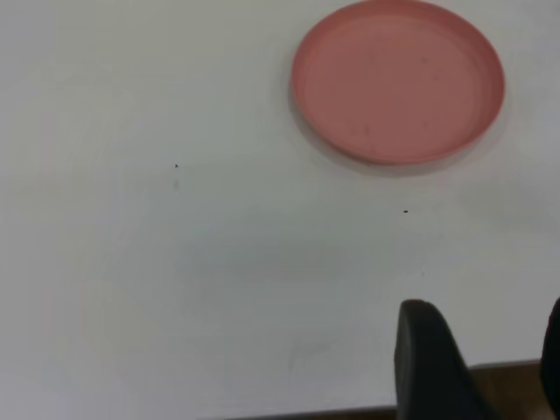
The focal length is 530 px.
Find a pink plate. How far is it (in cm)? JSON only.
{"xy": [397, 80], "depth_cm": 53.0}
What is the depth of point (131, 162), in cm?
49.7
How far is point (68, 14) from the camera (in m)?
0.577
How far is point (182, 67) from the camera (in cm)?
54.4
